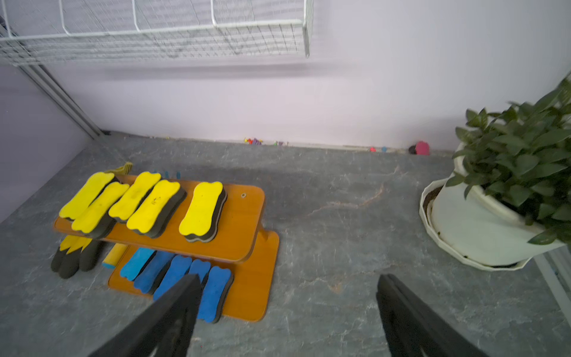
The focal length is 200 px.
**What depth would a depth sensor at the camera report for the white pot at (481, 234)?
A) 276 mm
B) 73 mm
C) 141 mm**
A)

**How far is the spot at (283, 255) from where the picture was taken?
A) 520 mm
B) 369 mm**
B)

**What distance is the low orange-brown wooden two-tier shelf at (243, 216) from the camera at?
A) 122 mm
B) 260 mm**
B)

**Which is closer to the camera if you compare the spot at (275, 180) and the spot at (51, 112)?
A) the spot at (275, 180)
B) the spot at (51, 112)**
A)

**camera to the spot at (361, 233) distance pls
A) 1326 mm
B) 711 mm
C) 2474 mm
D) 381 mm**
D)

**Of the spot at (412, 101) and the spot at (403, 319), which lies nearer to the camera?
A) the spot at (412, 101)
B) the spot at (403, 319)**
B)

